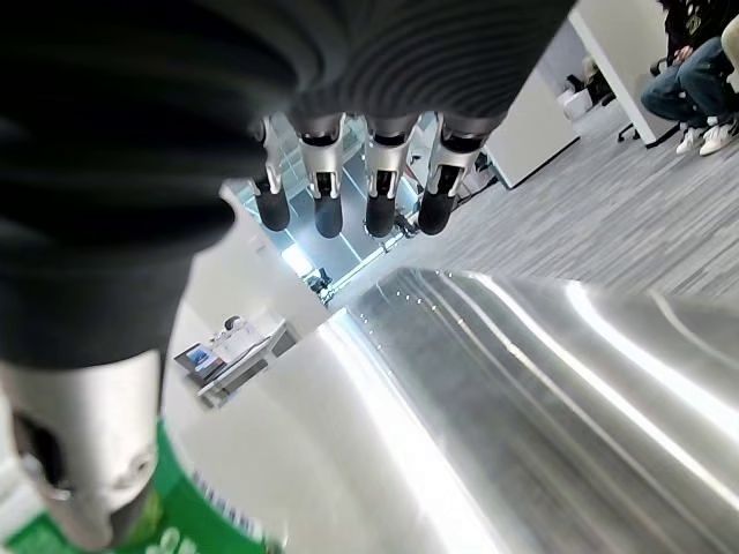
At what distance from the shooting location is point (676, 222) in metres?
1.354

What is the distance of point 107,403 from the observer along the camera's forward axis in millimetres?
61

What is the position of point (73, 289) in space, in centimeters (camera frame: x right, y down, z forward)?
(-3.8, -0.1, 4.9)

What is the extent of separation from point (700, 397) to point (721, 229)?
1393 mm

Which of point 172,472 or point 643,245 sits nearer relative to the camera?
point 172,472

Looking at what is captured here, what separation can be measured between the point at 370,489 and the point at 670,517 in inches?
5.86

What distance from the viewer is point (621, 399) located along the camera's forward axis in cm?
23.5

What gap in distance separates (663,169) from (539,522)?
2275 mm

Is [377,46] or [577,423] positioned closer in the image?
[377,46]

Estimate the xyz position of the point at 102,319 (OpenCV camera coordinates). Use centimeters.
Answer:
(-3.7, 0.4, 5.4)

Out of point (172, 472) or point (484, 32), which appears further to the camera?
point (172, 472)

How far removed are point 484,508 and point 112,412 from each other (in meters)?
0.199

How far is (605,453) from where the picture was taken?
0.208 meters

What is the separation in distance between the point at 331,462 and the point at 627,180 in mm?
2376

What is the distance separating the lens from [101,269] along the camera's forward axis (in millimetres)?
49

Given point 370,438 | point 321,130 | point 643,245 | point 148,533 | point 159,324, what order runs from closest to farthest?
point 159,324 → point 148,533 → point 321,130 → point 370,438 → point 643,245

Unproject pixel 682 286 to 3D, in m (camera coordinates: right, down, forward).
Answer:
(0.975, -0.023, 1.073)

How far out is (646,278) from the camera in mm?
1217

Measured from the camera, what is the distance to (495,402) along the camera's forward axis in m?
0.262

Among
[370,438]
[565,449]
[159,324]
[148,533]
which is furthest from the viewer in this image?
[370,438]

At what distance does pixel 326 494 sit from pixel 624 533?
0.502 ft

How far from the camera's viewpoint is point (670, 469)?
0.622ft

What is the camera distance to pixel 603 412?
23.1cm
